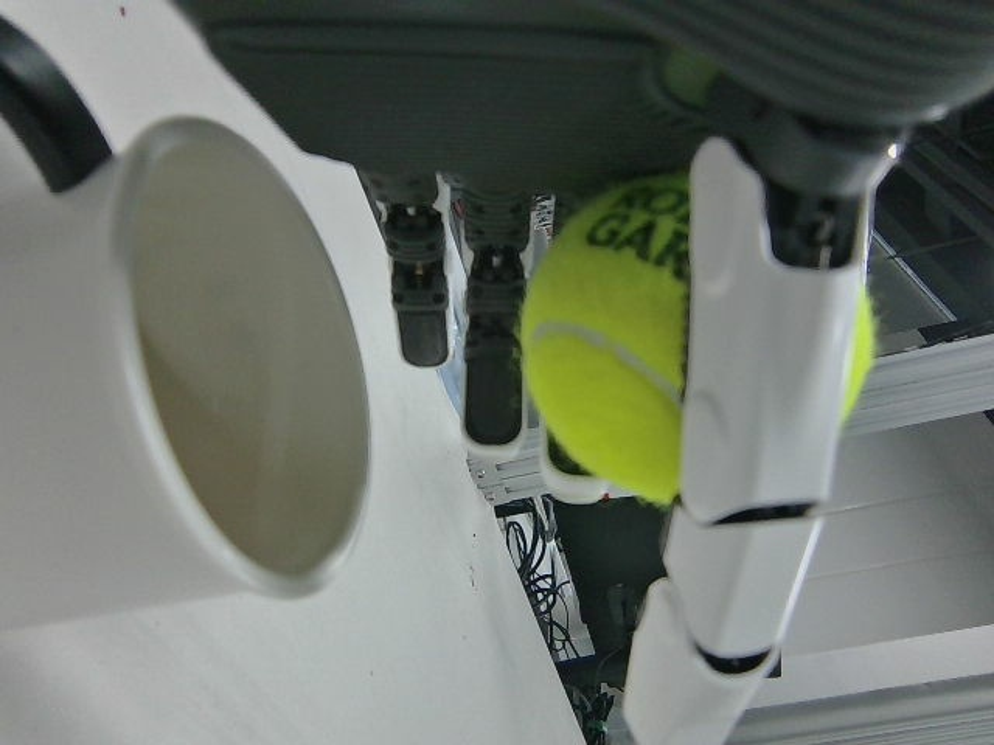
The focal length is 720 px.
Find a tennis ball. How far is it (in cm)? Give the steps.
Position in the image: (622, 359)
Opposite edges: (598, 474), (609, 191)
Size in the image = sqrt((609 - 598)**2 + (474 - 191)**2) = 283 px
Real size ~ 4.1 cm
Distance = focal length * real size / size in the image = 720 * 4.1 / 283 = 10.4 cm
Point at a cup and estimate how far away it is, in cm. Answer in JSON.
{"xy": [202, 388], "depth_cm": 16.1}
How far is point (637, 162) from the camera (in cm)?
9.2
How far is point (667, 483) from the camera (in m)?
0.103
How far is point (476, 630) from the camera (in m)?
0.605
